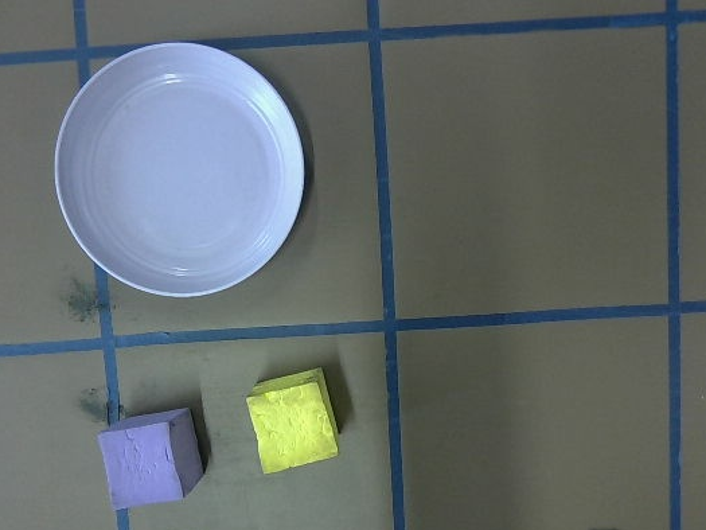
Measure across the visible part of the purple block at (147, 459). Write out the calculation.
True size ≈ 7.5 cm
Edges: (105, 469), (197, 449)
Apparent size = √((197 - 105)² + (469 - 449)²) = 94 px
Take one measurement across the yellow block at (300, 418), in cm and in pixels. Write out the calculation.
True size ≈ 6.1 cm
Edges: (254, 430), (331, 411)
Apparent size = √((331 - 254)² + (430 - 411)²) = 79 px
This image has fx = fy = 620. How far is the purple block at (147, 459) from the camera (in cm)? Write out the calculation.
Distance from the camera = focal length · true size / apparent size = 620 · 7.5 / 94 = 49.5 cm
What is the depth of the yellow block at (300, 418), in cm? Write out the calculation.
Distance from the camera = focal length · true size / apparent size = 620 · 6.1 / 79 = 47.9 cm
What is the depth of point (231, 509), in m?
0.542
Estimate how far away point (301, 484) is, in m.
0.540
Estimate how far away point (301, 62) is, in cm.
51.3
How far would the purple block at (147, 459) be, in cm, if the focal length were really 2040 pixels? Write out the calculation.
Distance from the camera = focal length · true size / apparent size = 2040 · 7.5 / 94 = 162.8 cm
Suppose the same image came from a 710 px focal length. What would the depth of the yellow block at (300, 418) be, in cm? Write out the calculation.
Distance from the camera = focal length · true size / apparent size = 710 · 6.1 / 79 = 54.8 cm
